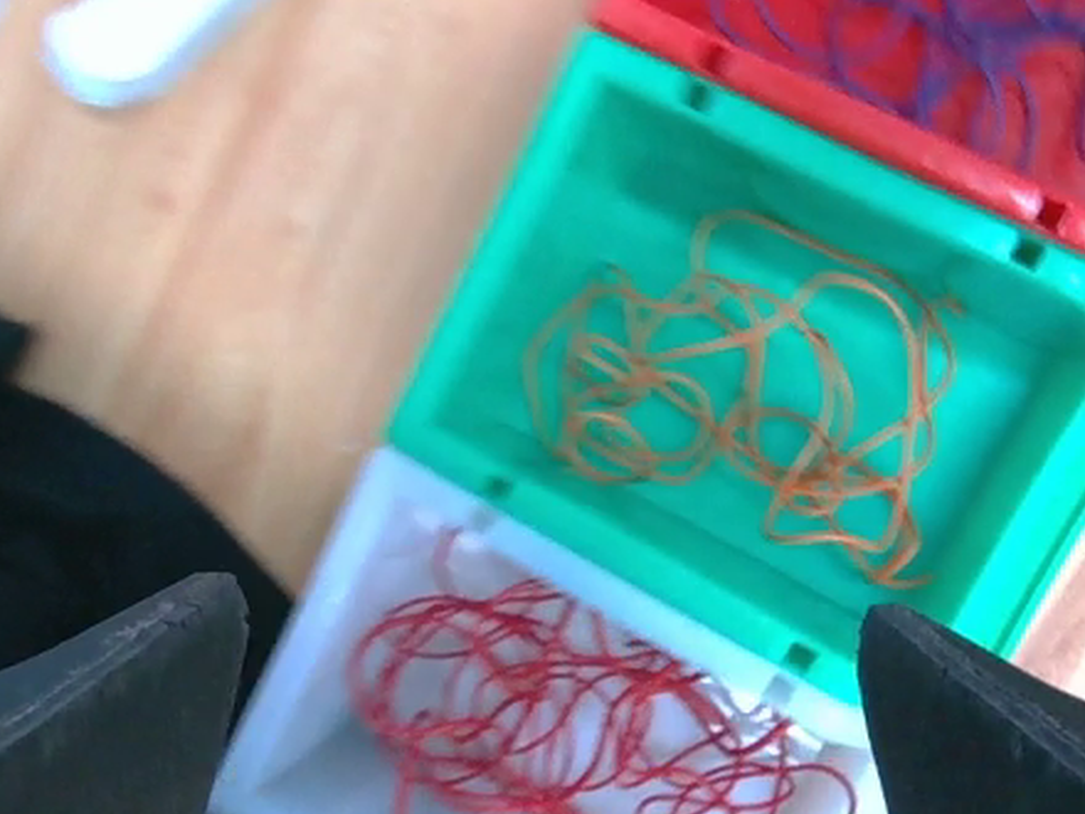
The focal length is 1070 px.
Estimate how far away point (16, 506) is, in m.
0.380
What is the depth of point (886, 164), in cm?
25.8
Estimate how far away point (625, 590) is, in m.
0.276
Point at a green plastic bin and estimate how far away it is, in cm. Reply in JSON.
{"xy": [1073, 418], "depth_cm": 28.3}
